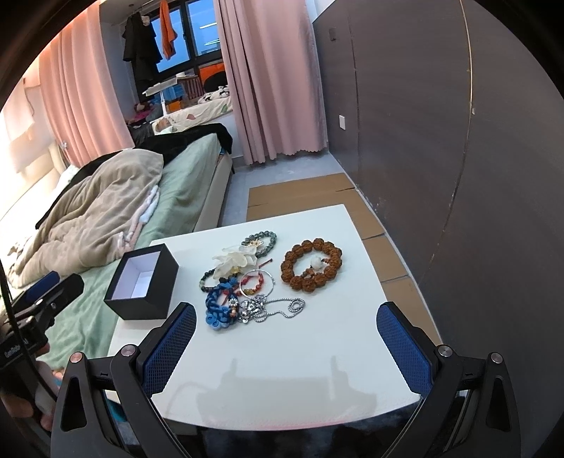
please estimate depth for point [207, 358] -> Relative to the camera, point [207, 358] sits at a depth of 238 millimeters.
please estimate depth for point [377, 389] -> Relative to the camera, point [377, 389] sits at a depth of 179 millimeters.
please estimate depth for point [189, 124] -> Relative to the camera, point [189, 124] sits at a depth of 1477 millimeters.
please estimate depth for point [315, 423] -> Relative to the camera, point [315, 423] sits at a depth of 165 millimeters.
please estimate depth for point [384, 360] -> Relative to the camera, point [384, 360] sits at a depth of 201 millimeters.
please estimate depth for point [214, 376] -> Relative to the camera, point [214, 376] sits at a depth of 219 millimeters.
